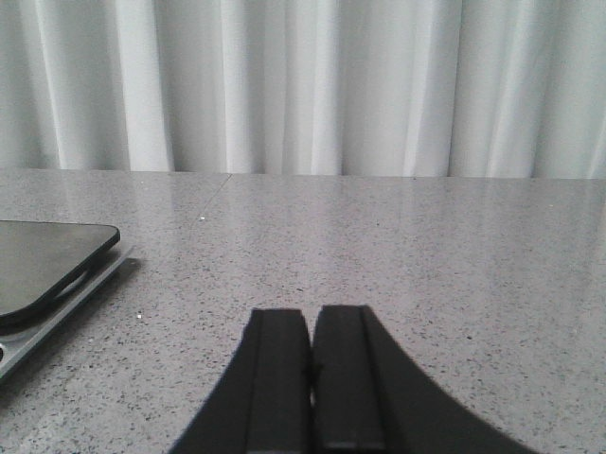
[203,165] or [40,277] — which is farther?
[203,165]

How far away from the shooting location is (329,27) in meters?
0.644

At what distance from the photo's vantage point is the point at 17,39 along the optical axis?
2.315ft

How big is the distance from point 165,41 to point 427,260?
0.492 meters

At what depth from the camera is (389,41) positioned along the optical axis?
66.4 cm

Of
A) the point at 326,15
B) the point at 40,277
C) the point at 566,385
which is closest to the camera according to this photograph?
the point at 566,385

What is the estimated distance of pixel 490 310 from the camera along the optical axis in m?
0.350

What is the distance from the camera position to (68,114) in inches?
27.85

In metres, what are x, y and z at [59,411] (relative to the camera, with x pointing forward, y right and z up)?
(0.247, -0.126, -0.103)

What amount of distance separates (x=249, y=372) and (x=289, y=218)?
44.7 centimetres

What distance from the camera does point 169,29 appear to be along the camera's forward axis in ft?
2.199

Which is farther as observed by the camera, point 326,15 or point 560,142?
point 560,142

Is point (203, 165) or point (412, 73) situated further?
point (203, 165)

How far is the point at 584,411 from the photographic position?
0.253 m

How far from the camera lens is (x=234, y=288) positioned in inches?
14.72

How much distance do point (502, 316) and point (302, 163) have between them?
437 millimetres

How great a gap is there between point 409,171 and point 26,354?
0.574 meters

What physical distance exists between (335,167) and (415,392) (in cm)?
65.5

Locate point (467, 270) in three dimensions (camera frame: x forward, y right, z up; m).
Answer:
(0.412, 0.147, -0.047)

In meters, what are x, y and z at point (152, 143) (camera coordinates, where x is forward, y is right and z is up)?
(0.716, -0.225, 0.111)

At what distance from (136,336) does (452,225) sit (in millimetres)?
349

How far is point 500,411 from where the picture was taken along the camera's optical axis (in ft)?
0.830

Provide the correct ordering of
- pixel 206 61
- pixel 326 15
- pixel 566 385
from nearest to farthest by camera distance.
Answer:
pixel 566 385 < pixel 326 15 < pixel 206 61
